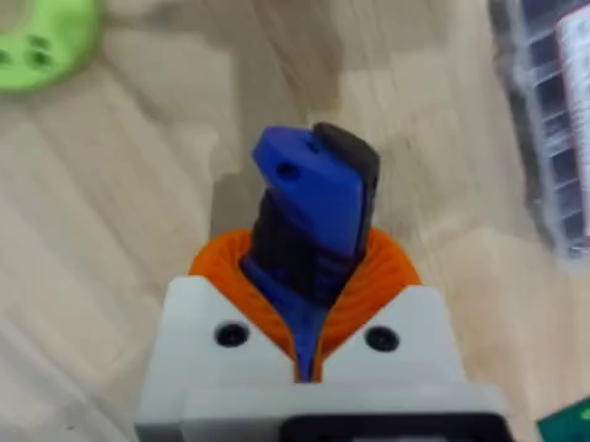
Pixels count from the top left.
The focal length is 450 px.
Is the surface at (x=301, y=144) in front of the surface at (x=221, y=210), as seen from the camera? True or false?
True.
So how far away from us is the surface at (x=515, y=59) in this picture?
Approximately 250 mm.
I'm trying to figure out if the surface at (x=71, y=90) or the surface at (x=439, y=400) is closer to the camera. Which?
The surface at (x=439, y=400).
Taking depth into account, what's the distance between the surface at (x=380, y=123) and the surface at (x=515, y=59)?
Approximately 81 mm.
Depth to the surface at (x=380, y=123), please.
Approximately 268 mm.
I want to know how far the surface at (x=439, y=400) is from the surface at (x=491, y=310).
Approximately 271 mm.
